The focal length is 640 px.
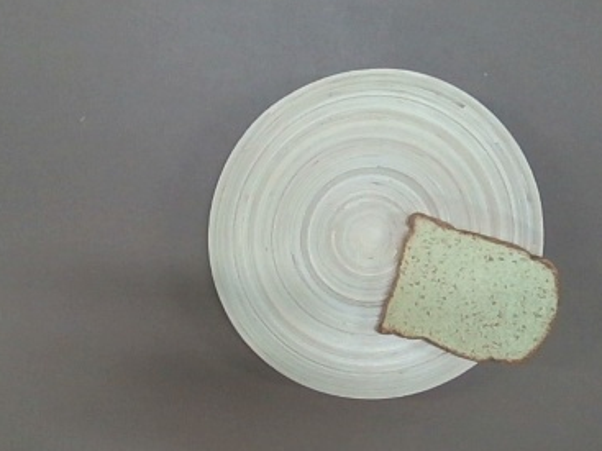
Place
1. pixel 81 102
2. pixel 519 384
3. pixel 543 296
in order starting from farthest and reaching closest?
pixel 519 384 > pixel 81 102 > pixel 543 296

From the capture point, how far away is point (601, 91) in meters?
0.593

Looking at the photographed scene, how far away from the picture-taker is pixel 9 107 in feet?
1.935

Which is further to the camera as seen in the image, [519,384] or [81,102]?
[519,384]

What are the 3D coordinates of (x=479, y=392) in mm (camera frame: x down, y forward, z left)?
(166, 630, -176)

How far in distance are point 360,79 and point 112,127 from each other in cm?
23.3

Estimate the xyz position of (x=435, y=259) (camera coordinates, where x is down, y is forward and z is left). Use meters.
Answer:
(0.031, 0.575, -0.119)

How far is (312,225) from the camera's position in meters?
0.596

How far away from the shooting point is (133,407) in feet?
2.062

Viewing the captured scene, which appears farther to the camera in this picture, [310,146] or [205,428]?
[205,428]

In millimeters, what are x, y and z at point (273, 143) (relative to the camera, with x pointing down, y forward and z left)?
(-72, 570, 25)

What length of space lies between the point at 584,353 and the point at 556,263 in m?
0.095

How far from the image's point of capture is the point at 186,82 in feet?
1.936

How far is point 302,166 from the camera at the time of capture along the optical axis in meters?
0.583

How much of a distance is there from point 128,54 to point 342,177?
22.7cm

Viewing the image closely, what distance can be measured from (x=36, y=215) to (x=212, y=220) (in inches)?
7.09

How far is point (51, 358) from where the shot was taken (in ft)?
2.037

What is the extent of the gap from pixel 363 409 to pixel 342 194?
0.217m

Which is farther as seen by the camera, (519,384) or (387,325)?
(519,384)

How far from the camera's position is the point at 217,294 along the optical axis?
0.617 metres

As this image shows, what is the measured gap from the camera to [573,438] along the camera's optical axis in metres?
0.635

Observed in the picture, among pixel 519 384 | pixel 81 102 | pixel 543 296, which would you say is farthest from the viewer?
pixel 519 384

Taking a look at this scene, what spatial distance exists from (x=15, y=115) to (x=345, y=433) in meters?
0.447
